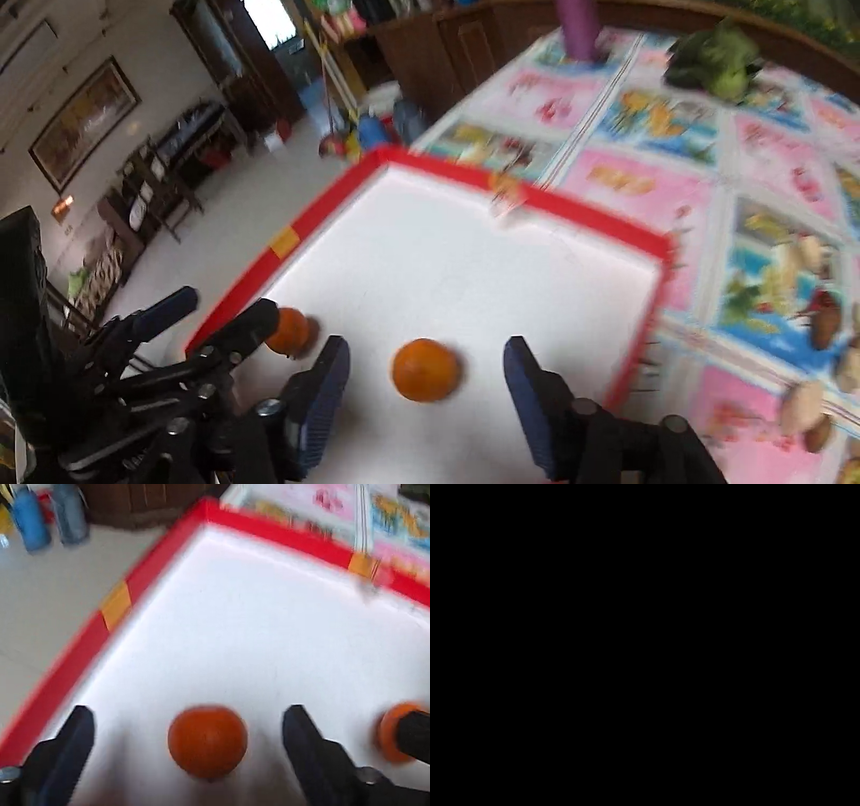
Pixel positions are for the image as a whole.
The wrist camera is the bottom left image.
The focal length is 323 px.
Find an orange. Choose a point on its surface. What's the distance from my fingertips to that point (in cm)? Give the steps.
Where the fingertips would meet: pixel (185, 712), depth ≈ 13.1 cm
Orange: pixel (207, 742), depth ≈ 11.6 cm
Forward = object depth - fingertip depth = 11.6 - 13.1 = -1.5 cm
Right of the fingertips ≈ 0.8 cm
Down from the fingertips ≈ 0.8 cm
Distance = √(forward² + right² + down²) = √((-1.5)² + 0.8² + 0.8²) = 1.9 cm
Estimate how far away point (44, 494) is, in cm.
140.0
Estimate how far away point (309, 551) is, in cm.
23.0
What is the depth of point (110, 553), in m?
1.458
